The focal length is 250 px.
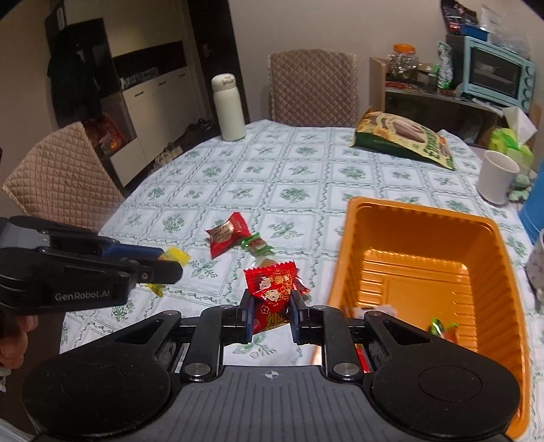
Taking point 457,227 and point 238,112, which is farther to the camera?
point 238,112

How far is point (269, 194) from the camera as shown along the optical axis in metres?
0.445

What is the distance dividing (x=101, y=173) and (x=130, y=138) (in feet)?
4.549

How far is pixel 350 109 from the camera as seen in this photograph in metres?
1.070

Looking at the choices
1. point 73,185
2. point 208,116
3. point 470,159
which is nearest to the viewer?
point 470,159

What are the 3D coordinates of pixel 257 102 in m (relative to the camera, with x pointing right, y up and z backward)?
(-0.085, 0.808, -1.391)

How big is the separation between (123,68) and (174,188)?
2.214 m

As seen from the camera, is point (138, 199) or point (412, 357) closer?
point (412, 357)

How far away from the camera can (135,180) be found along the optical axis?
2.095 m

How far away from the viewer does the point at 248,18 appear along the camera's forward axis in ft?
3.326

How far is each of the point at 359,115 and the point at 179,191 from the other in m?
1.212

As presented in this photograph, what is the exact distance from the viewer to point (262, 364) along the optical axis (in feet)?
0.769

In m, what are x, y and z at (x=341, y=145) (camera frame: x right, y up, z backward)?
(0.165, 0.211, -0.557)

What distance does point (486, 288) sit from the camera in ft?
0.706

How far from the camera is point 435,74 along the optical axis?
76.4 centimetres

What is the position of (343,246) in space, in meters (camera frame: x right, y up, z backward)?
(0.073, -0.011, -0.252)

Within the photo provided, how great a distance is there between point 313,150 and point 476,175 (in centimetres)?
38.6

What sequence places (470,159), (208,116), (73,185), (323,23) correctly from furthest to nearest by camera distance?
(208,116) → (323,23) → (73,185) → (470,159)

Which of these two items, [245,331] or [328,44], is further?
[328,44]

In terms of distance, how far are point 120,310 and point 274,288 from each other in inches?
11.11

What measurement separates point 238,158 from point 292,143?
0.138 metres

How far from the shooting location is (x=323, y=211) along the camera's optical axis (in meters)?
0.391

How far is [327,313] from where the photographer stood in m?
0.091
